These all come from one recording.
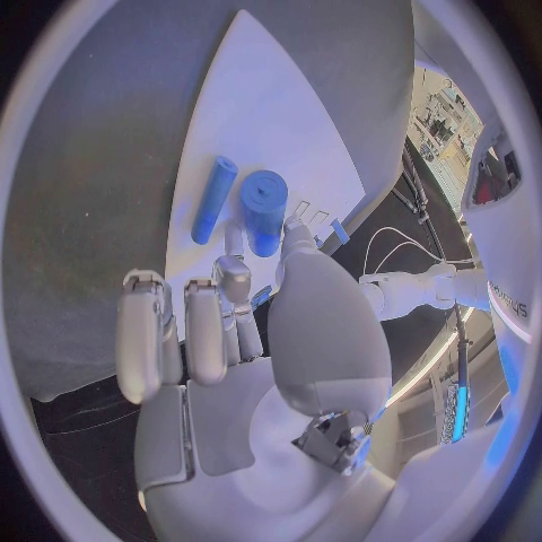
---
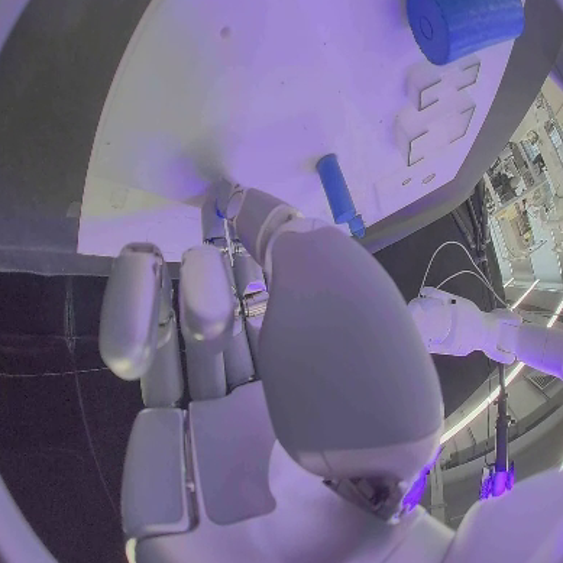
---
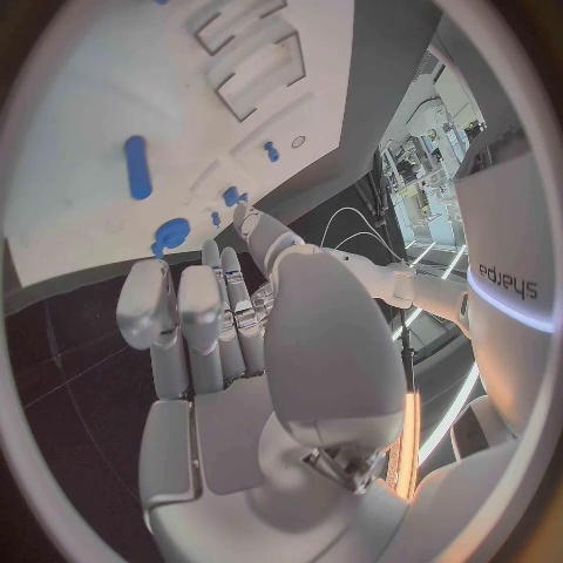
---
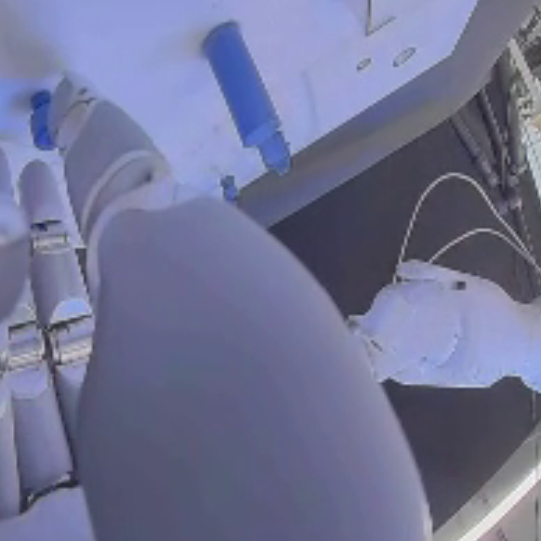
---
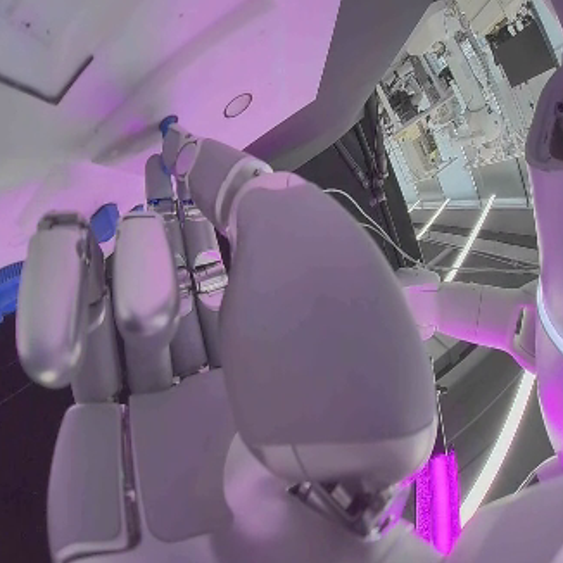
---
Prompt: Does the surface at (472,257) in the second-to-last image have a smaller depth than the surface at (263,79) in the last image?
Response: no

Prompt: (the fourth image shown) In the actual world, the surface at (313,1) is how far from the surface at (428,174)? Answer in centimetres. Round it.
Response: 69 cm

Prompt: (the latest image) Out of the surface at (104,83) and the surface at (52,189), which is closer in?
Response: the surface at (104,83)

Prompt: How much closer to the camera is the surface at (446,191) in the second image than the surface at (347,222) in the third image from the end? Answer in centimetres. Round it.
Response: 35 cm

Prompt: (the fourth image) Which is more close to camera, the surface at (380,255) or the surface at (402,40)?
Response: the surface at (402,40)

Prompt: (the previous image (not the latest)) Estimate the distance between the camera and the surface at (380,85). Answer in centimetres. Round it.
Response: 32 cm

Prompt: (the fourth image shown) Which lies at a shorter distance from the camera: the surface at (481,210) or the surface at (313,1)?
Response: the surface at (313,1)

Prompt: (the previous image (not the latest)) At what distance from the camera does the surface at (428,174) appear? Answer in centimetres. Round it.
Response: 78 cm

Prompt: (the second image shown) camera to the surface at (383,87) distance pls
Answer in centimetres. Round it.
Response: 9 cm

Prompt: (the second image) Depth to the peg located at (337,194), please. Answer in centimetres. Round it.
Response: 12 cm

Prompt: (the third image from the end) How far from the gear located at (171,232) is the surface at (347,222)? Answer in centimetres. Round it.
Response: 69 cm

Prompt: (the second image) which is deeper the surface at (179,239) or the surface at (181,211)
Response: the surface at (179,239)

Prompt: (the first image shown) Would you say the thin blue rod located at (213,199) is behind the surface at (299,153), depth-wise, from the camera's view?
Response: no

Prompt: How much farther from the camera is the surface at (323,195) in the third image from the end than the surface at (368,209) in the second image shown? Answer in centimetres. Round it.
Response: 30 cm

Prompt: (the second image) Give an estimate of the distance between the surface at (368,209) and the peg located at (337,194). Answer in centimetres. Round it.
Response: 17 cm

